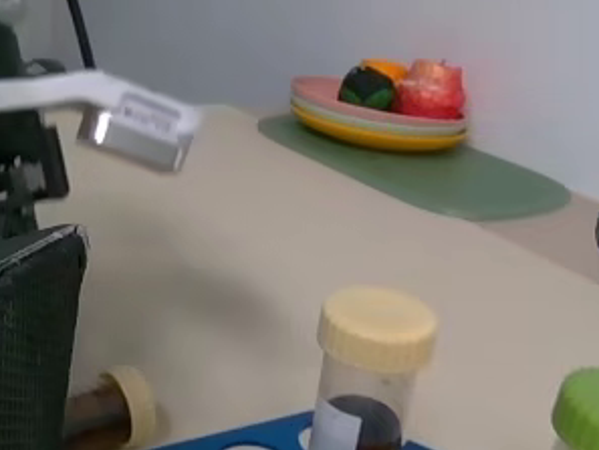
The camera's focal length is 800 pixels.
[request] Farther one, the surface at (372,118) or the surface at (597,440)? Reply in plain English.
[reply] The surface at (372,118) sits farther back.
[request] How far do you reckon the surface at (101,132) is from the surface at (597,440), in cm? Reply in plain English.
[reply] Somewhere around 18.7 cm.
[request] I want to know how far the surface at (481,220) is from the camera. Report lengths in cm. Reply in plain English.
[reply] Maybe 67.4 cm.
